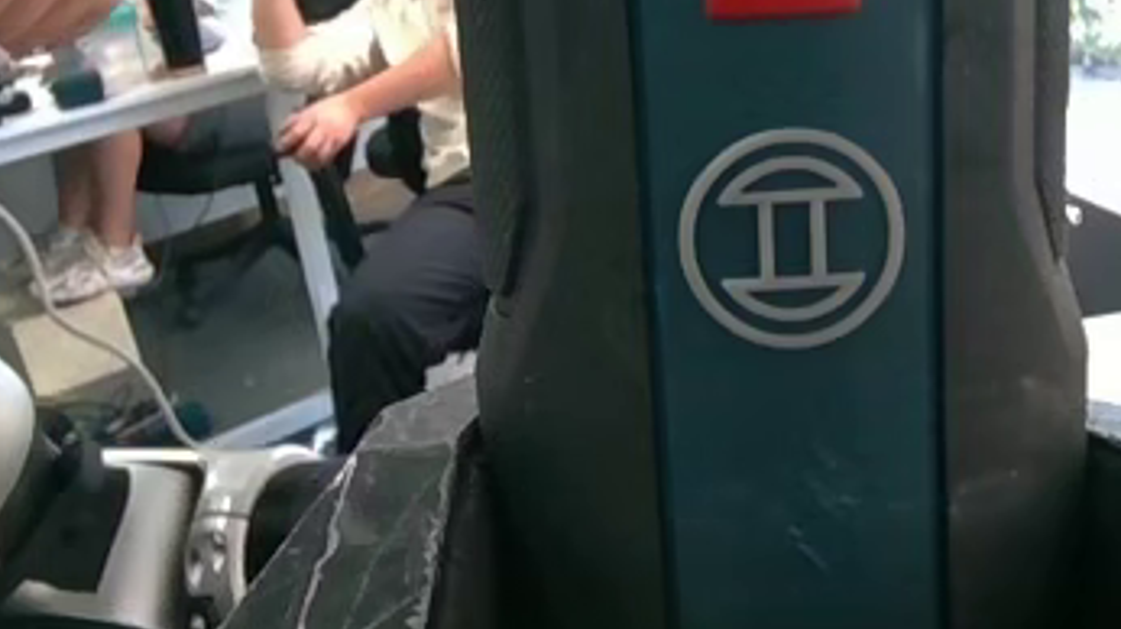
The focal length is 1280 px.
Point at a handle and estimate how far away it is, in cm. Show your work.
Pixel: (779, 157)
Edge pixels: (493, 284), (1056, 267)
Apparent size = √((1056 - 493)² + (284 - 267)²) = 563 px
Real size ≈ 3.1 cm
Distance = focal length · real size / apparent size = 1280 · 3.1 / 563 = 7.0 cm
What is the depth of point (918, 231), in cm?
6.7
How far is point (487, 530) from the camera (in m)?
0.077
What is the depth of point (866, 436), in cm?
7.0
